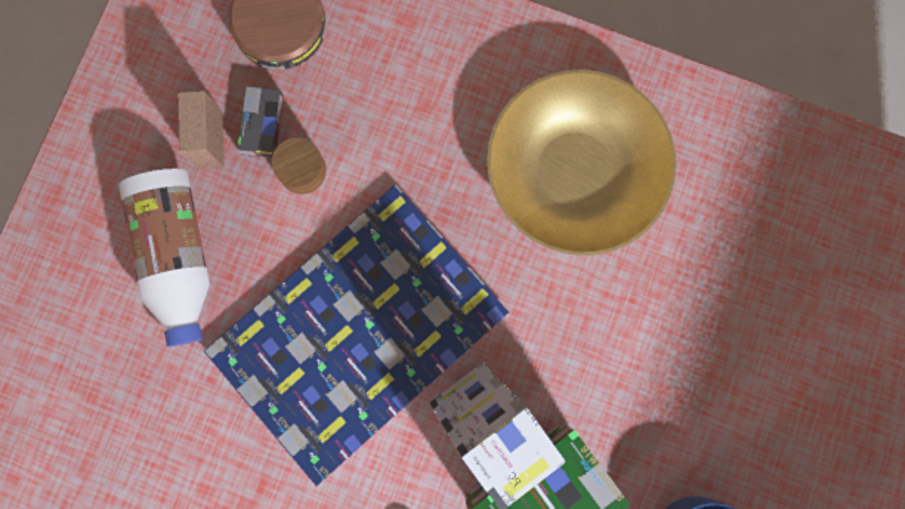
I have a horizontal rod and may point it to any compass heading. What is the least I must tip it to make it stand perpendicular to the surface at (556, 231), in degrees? 42 degrees.
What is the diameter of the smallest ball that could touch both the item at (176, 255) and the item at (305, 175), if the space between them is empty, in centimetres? 7.4 cm.
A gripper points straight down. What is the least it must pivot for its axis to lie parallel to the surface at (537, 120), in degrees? 48 degrees.
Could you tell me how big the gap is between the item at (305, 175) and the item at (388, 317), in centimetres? 4.5 cm.
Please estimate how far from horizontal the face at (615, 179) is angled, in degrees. 6 degrees.
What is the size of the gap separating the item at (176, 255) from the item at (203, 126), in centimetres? 0.8 cm.
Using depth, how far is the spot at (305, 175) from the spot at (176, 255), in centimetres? 12.6 cm.
